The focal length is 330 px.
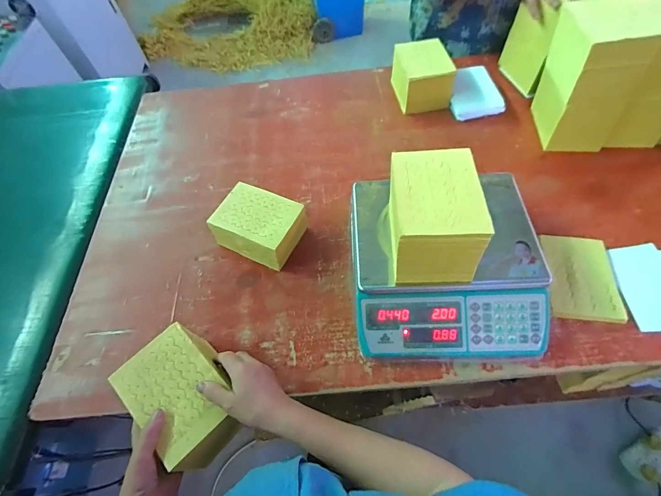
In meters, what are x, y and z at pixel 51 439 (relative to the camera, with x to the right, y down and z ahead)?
(-0.777, 0.532, 0.923)

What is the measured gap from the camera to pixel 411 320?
0.534 m

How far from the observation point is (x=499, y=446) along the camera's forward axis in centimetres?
116.7

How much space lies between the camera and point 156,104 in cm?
101.5

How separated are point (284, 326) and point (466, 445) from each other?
3.304ft

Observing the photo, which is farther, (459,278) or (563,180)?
(563,180)

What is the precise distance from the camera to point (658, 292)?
58.6cm

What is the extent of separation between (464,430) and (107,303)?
122.5cm

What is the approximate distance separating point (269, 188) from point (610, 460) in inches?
58.07

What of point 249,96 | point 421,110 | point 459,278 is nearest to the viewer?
point 459,278

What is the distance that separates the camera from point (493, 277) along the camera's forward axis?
516mm

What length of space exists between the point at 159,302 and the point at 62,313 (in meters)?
0.196

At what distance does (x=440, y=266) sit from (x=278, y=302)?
12.16 inches

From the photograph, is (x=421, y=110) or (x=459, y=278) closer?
(x=459, y=278)

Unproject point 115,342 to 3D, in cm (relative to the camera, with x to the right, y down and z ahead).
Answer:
(-40.6, 17.9, 62.4)

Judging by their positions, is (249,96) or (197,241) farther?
(249,96)

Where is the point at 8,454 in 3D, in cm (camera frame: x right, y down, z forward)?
(-52.6, 33.7, 54.1)

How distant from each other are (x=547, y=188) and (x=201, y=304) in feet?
2.502

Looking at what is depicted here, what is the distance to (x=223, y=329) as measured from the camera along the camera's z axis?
611 millimetres

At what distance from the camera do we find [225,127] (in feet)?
2.941

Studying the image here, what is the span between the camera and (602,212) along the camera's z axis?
662mm

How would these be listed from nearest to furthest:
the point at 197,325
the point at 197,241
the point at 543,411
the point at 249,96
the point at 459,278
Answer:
the point at 459,278, the point at 197,325, the point at 197,241, the point at 249,96, the point at 543,411

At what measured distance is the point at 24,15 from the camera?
5.337ft
